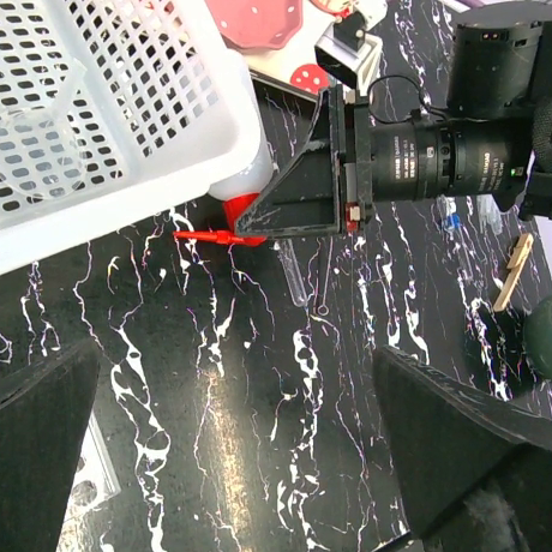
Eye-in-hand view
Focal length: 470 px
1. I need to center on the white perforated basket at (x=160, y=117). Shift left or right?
Left
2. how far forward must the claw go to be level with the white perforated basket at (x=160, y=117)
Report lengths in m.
0.221 m
